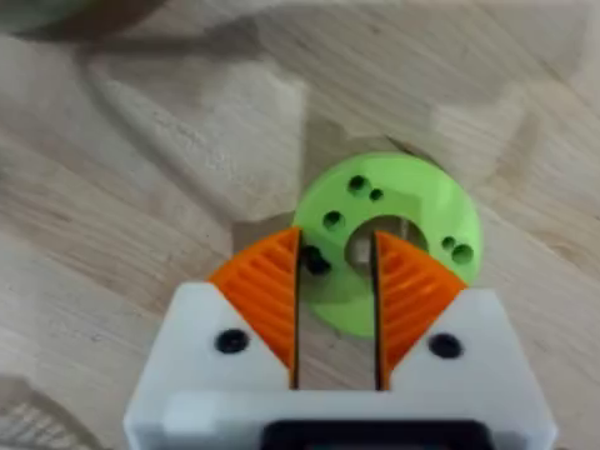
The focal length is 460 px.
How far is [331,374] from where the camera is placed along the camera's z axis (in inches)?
9.68

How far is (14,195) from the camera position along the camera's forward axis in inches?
8.54

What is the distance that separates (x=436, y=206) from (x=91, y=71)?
6.24 inches

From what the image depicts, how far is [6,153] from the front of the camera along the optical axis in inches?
8.29

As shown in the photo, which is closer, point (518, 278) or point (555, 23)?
point (555, 23)

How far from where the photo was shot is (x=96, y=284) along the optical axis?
0.755 feet

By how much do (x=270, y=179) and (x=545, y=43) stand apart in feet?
0.447

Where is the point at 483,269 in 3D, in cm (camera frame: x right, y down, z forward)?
(9.3, 2.3, 22.7)

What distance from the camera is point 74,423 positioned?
0.256 meters

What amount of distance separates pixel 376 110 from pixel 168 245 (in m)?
0.117

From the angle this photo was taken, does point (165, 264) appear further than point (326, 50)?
Yes

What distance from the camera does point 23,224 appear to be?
22.1cm

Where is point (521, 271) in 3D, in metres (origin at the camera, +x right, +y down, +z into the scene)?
(0.113, 0.024, 0.227)

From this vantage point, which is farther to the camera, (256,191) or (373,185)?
(256,191)

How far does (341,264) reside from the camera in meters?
0.206

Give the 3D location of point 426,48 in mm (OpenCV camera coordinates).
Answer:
(55, -77, 195)

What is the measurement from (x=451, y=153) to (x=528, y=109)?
3.9 centimetres

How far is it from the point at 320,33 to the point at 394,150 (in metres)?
0.061

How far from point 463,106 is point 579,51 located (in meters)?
0.056

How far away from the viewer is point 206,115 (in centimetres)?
20.4

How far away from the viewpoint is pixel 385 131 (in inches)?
8.11
